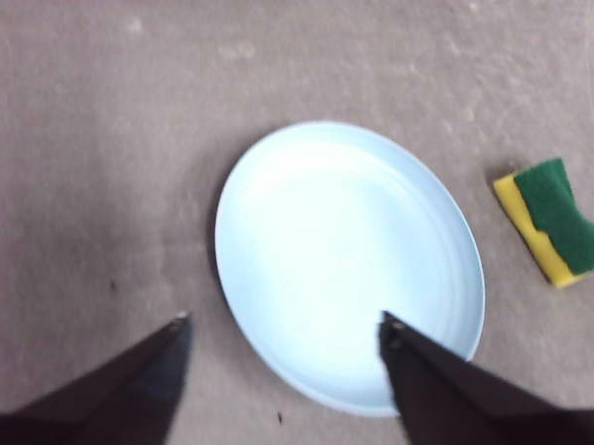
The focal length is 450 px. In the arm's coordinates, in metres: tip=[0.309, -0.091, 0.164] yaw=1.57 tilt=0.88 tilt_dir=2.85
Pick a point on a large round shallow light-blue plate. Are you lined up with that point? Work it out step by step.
Large round shallow light-blue plate: at (339, 230)
Spot straight below the gripper: (197, 408)
Gap right in the picture ≈ 0.093 m
Gap up in the picture ≈ 0.126 m
Picture right, in the arm's axes = (cos(yaw), sin(yaw)) = (cos(1.57), sin(1.57)) = (0.001, 1.000)
Picture up, in the arm's axes = (-sin(yaw), cos(yaw)) = (-1.000, 0.001)
Move = gap right · picture right + gap up · picture up = 0.093 · (0.001, 1.000) + 0.126 · (-1.000, 0.001) = (-0.126, 0.093) m
New position = tip + move = (0.309, -0.091) + (-0.126, 0.093) = (0.183, 0.002) m
Length of the move = √((-0.126)² + 0.093²) = 0.157 m
Lined up (within 0.02 m)? 0.157 ≥ 0.02, so no
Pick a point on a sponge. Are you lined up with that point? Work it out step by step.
Sponge: at (536, 197)
Spot straight below the gripper: (197, 408)
Gap right in the picture ≈ 0.274 m
Gap up in the picture ≈ 0.179 m
Picture right, in the arm's axes = (cos(yaw), sin(yaw)) = (cos(1.57), sin(1.57)) = (0.001, 1.000)
Picture up, in the arm's axes = (-sin(yaw), cos(yaw)) = (-1.000, 0.001)
Move = gap right · picture right + gap up · picture up = 0.274 · (0.001, 1.000) + 0.179 · (-1.000, 0.001) = (-0.179, 0.274) m
New position = tip + move = (0.309, -0.091) + (-0.179, 0.274) = (0.130, 0.183) m
Length of the move = √((-0.179)² + 0.274²) = 0.327 m
Lined up (within 0.02 m)? 0.327 ≥ 0.02, so no
